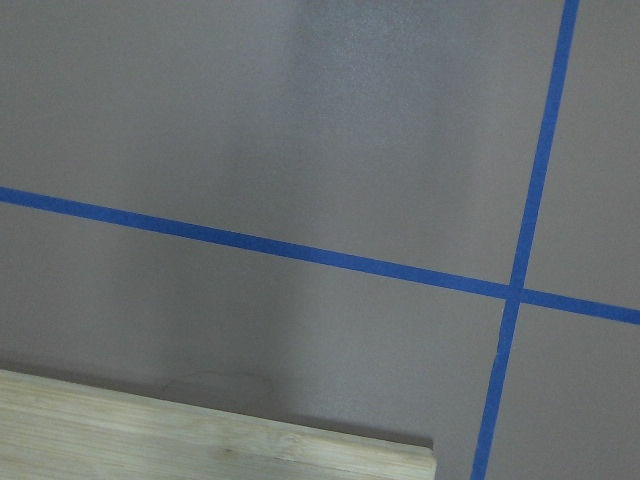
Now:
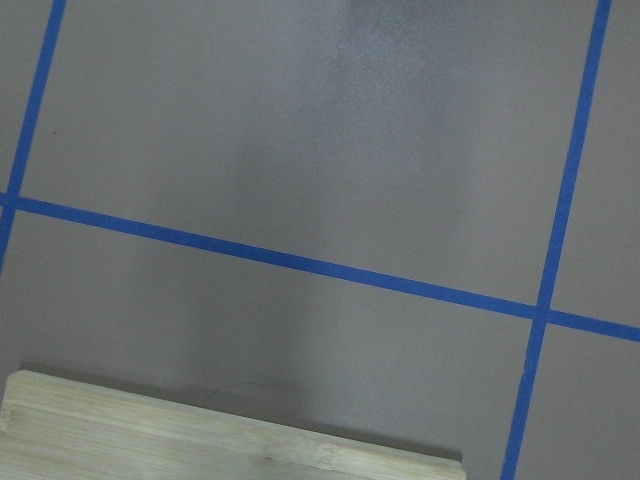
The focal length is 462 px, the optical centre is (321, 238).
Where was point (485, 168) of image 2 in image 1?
[454, 141]
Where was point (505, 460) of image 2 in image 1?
[478, 446]
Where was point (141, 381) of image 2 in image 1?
[93, 372]
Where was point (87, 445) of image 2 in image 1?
[35, 441]
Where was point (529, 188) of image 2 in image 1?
[501, 161]
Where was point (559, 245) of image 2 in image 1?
[533, 221]
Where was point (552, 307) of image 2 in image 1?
[526, 286]
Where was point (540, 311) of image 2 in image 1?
[513, 290]
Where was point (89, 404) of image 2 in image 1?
[36, 397]
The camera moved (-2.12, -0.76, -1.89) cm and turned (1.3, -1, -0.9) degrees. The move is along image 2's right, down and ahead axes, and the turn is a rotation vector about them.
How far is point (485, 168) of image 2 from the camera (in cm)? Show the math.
Same point in image 1: (454, 141)
Lens distortion: small
With the camera's turn undone = (454, 141) rotated by (-1.3, 1, 0.9) degrees = (464, 154)
Parallax in x = 464 - 485 = -21 px
Pixels from centre = 464 - 321 = 143 px
Depth = (focal length × move right - pixels from centre × move ahead) / parallax = (462 × (-2.12) - 143 × (-1.89)) / (-21) = (-979.44 - (-270.27)) / (-21) = -709.17 / (-21) = 33.8 cm
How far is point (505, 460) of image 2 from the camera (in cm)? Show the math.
Same point in image 1: (478, 446)
Lens distortion: small
With the camera's turn undone = (478, 446) rotated by (-1.3, 1, 0.9) degrees = (485, 463)
Parallax in x = 485 - 505 = -20 px
Pixels from centre = 485 - 321 = 164 px
Depth = (focal length × move right - pixels from centre × move ahead) / parallax = (462 × (-2.12) - 164 × (-1.89)) / (-20) = (-979.44 - (-309.96)) / (-20) = -669.48 / (-20) = 33.5 cm
